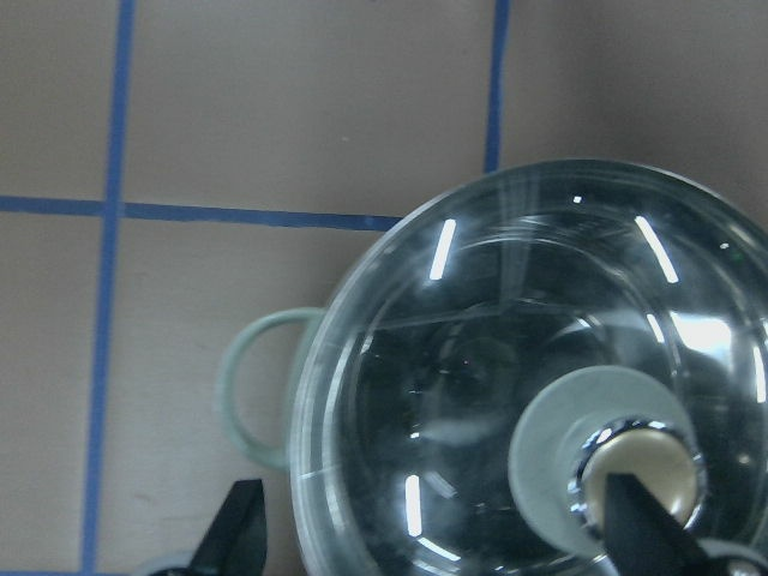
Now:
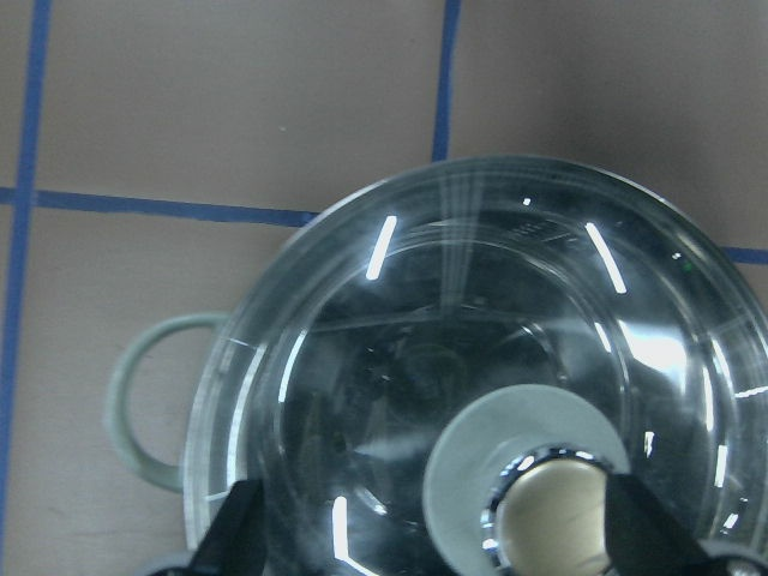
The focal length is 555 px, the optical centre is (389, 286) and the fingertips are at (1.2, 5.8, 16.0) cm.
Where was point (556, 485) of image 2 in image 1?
[633, 454]
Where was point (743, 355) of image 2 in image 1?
out of view
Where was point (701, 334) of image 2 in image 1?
[754, 319]
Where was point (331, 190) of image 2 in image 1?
[390, 195]
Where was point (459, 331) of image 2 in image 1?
[516, 325]
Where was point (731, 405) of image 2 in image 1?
out of view
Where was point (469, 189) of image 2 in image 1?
[527, 191]
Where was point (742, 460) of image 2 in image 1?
out of view
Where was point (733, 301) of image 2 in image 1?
out of view
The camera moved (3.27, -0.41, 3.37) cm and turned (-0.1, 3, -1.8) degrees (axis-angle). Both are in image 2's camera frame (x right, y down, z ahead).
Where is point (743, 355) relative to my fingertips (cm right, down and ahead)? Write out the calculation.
Same point in image 1: out of view, so can't triangulate
Depth by eye ≈ 25.1 cm
Right of the camera = (x - centre x) * depth / focal length = (743 - 389) * 25.1 / 555 = 16.0 cm
Down from the camera = (y - centre y) * depth / focal length = (355 - 286) * 25.1 / 555 = 3.1 cm
Offset = (right, down, depth) - fingertips = (16.0, 3.1, 25.1) - (1.2, 5.8, 16.0) = (14.8, -2.7, 9.1) cm
Would the fingertips close on that exact spot? no
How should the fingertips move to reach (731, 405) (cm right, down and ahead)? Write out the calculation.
Same point in image 1: out of view, so can't triangulate
Depth by eye ≈ 25.3 cm
Right of the camera = (x - centre x) * depth / focal length = (731 - 389) * 25.3 / 555 = 15.6 cm
Down from the camera = (y - centre y) * depth / focal length = (405 - 286) * 25.3 / 555 = 5.4 cm
Offset = (right, down, depth) - fingertips = (15.6, 5.4, 25.3) - (1.2, 5.8, 16.0) = (14.4, -0.4, 9.3) cm
Would the fingertips close on that exact spot? no
